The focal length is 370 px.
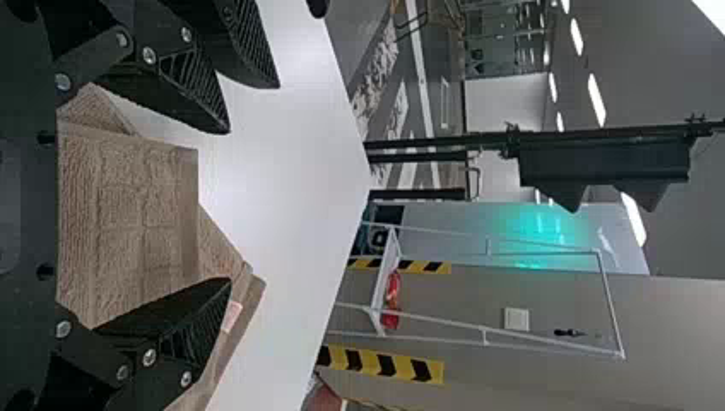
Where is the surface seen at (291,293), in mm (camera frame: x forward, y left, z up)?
(458, 94, -111)

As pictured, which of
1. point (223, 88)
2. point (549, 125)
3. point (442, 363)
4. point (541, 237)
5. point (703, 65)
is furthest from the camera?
point (549, 125)

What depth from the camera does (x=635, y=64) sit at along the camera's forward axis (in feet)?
13.251

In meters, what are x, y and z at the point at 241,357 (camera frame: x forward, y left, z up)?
(0.366, 0.125, -0.151)

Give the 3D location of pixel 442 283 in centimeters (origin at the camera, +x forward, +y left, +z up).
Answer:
(225.6, -44.9, -48.2)

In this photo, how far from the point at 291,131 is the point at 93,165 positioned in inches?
10.27

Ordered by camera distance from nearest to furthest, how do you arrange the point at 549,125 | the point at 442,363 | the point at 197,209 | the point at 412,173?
the point at 197,209 < the point at 442,363 < the point at 412,173 < the point at 549,125

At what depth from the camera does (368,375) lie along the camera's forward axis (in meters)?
2.081

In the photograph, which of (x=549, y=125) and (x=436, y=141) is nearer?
(x=436, y=141)

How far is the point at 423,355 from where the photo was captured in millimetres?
1987

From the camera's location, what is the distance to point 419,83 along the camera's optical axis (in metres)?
5.260

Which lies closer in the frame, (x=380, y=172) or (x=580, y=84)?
(x=380, y=172)

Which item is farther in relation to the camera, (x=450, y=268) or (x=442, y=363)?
(x=450, y=268)

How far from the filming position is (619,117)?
14.086 ft

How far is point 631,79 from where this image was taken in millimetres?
4109

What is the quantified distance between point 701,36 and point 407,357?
3.687 metres

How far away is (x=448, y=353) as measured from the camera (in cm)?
195.8

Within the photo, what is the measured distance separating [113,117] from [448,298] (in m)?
2.135

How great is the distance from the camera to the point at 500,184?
6218mm

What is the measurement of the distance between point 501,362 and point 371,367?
684 millimetres

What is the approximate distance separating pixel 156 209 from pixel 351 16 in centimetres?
304.3

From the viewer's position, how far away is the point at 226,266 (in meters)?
0.333

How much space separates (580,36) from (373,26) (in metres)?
3.680
